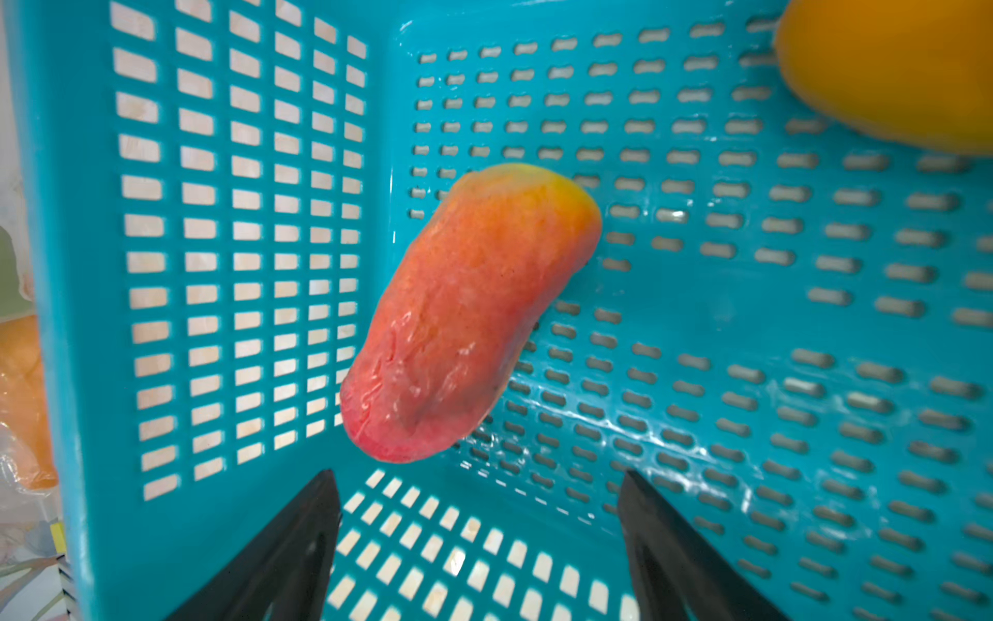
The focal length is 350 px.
[request] What's the camera depth reading for the yellow fruit? No need to be exact.
[reply] around 3 in
[request] The mango length? No need to be exact.
[reply] around 4 in
[request] In this image, is the mango narrower than 0.8 in? (yes/no)
[reply] no
